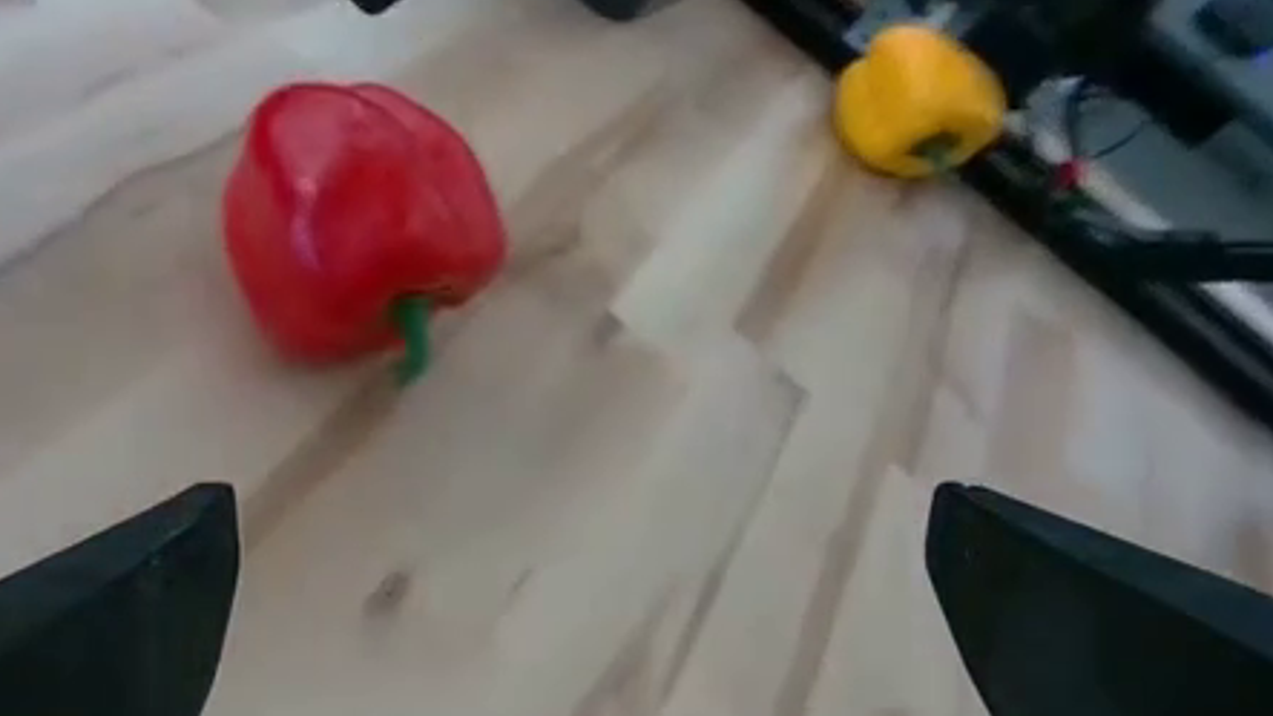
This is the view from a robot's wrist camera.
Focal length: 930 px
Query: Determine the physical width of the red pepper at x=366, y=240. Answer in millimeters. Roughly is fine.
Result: 80
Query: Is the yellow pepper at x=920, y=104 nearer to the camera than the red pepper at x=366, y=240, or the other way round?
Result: red pepper
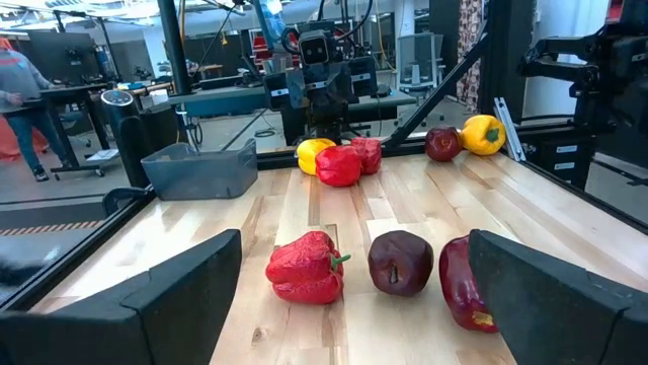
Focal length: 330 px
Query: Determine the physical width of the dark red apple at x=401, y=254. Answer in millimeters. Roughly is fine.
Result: 60
